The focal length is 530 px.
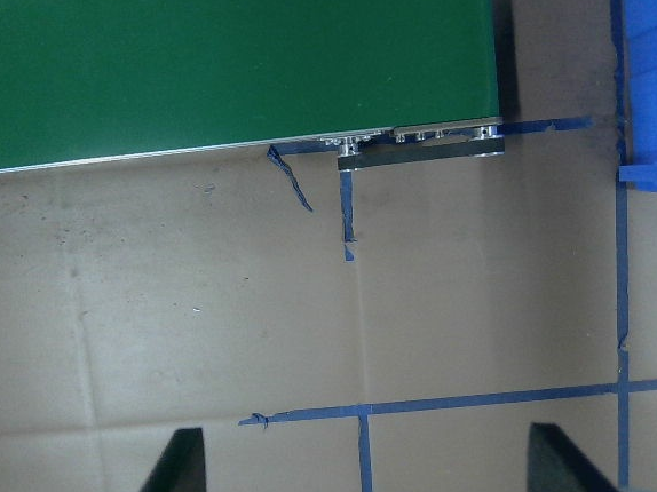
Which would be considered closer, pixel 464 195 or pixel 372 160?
pixel 372 160

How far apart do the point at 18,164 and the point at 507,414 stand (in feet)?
1.486

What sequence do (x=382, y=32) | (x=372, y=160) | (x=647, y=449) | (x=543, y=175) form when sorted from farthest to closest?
(x=647, y=449) > (x=543, y=175) > (x=372, y=160) > (x=382, y=32)

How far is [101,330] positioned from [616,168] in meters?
0.471

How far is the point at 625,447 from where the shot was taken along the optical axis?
19.29 inches

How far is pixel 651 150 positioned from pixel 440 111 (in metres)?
0.184

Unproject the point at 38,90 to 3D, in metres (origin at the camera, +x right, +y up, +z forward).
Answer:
(-0.208, 0.111, 0.379)

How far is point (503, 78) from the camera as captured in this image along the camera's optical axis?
44.9 centimetres

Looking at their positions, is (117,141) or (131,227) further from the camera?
(131,227)

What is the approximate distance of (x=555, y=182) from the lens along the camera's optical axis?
460 millimetres

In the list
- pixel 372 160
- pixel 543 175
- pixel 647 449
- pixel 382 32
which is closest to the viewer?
pixel 382 32

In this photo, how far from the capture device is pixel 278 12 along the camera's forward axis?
37.5 cm

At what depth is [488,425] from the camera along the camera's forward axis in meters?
0.485

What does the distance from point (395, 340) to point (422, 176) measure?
0.480 ft

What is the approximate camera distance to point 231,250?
46.4cm

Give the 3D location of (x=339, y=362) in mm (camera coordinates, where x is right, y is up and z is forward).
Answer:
(10, -104, 477)

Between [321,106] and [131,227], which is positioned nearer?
[321,106]

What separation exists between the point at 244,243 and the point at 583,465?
370 mm

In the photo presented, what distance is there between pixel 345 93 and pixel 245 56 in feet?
0.247

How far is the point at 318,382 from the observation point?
18.86 inches

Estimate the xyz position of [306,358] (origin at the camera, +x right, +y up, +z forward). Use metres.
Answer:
(-0.020, -0.101, 0.476)

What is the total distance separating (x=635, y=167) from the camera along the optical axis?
1.413 feet

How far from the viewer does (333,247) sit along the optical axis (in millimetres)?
465
